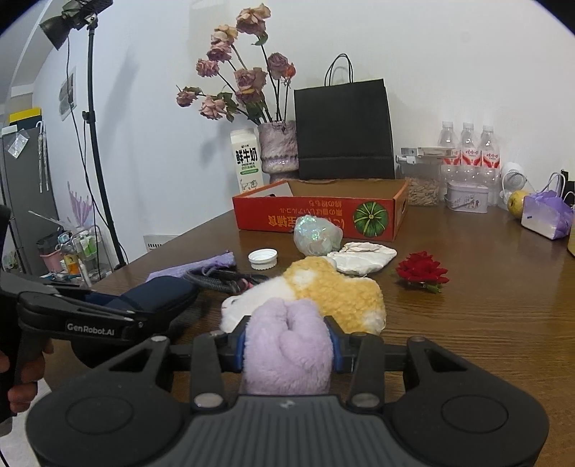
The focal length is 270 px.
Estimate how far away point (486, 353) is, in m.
0.169
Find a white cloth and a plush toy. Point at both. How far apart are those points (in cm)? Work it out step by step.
White cloth: at (364, 258), depth ≈ 32.5 cm
Plush toy: at (354, 300), depth ≈ 18.6 cm
Offset in the image plane ≈ 5.7 cm
Depth offset = 32.5 − 18.6 = 13.9 cm
Straight-line distance = √(offset in the image plane² + depth offset²) = √(5.7² + 13.9²) = 15.0 cm
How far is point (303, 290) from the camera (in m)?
0.207
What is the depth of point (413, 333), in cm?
21.1
